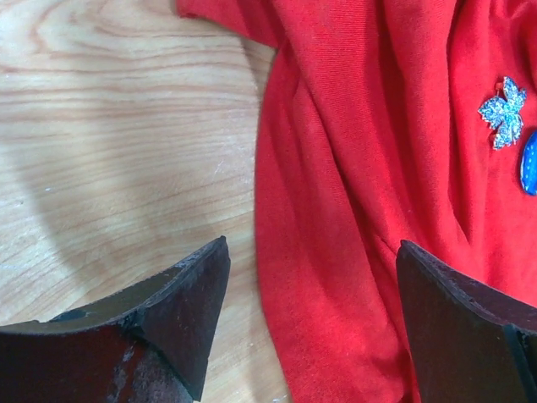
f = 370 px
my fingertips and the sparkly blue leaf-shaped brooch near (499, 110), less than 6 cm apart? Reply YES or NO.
NO
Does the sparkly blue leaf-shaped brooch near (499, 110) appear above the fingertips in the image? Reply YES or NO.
YES
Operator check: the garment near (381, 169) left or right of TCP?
Right
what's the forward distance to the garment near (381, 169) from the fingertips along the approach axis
2.9 cm
